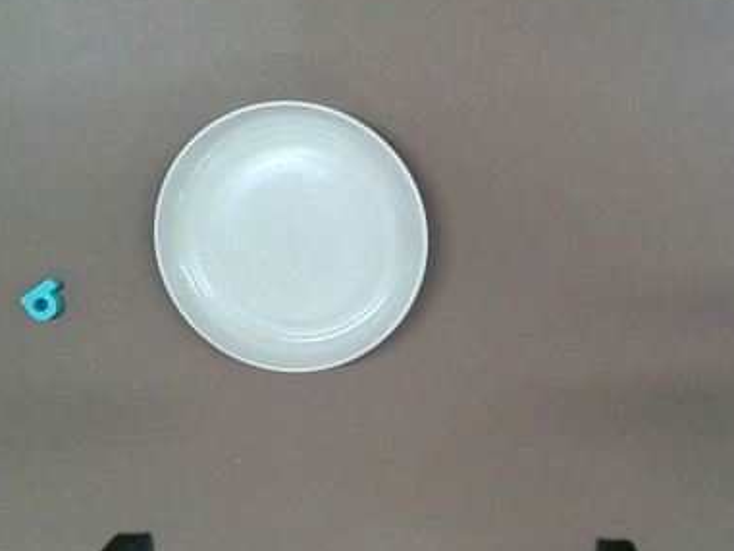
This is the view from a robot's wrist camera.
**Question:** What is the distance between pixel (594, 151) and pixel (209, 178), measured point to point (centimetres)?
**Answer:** 28.3 cm

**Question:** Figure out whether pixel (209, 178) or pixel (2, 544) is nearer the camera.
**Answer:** pixel (209, 178)

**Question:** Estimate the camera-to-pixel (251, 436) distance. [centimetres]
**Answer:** 60.8 cm

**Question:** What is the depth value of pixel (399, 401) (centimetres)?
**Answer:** 59.0 cm

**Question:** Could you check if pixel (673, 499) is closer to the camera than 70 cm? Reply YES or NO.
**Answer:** YES

